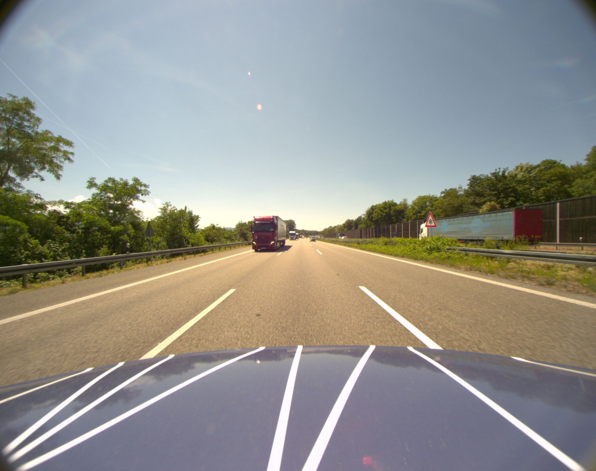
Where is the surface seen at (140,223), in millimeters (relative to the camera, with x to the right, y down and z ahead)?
(-12287, -926, 16866)

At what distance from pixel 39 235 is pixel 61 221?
221 cm

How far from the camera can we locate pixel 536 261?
7.38 m

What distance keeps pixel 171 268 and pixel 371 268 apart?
11.1 m

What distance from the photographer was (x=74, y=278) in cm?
944

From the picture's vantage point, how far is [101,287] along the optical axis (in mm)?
7849

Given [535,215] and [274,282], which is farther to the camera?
[535,215]

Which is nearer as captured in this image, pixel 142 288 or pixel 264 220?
pixel 142 288

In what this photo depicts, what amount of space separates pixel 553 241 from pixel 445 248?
584 inches

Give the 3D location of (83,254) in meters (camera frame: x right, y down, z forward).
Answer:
(-11.95, 1.05, 12.04)

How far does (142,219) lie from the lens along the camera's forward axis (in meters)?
17.6

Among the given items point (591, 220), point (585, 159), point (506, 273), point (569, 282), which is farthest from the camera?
point (585, 159)

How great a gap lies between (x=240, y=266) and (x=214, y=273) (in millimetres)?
2398

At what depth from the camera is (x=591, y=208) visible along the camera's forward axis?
2040 centimetres

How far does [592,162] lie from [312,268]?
50393 mm

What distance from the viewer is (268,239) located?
22639 millimetres

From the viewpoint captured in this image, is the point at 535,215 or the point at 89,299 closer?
the point at 89,299

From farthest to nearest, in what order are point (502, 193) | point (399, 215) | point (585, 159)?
point (399, 215), point (585, 159), point (502, 193)

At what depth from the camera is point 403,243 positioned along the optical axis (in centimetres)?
1686

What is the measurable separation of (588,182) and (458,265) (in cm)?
4674

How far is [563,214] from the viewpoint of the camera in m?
17.8

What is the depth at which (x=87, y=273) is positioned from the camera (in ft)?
37.9

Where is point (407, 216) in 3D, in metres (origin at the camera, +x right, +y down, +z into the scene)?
(32.91, -5.53, 63.68)
